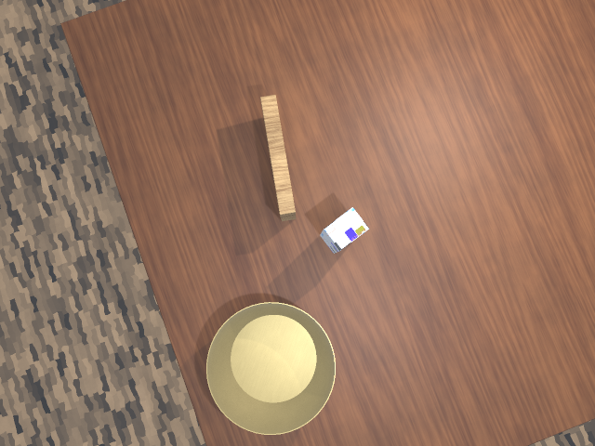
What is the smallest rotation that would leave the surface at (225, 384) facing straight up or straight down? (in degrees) 68
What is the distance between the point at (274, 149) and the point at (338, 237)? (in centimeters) 17
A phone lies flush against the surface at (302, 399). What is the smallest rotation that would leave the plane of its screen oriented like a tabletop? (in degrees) 64
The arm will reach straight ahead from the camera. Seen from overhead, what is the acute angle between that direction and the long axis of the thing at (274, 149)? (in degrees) 9
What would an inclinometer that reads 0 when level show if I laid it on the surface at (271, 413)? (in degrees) 66
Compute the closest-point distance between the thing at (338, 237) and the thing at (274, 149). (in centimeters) 5
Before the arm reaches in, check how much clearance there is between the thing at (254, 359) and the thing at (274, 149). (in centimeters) 13
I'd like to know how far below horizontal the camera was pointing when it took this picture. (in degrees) 84
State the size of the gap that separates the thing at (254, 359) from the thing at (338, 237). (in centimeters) 10
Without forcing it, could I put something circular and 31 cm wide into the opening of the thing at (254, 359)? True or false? false
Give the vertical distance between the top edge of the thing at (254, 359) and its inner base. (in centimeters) 7
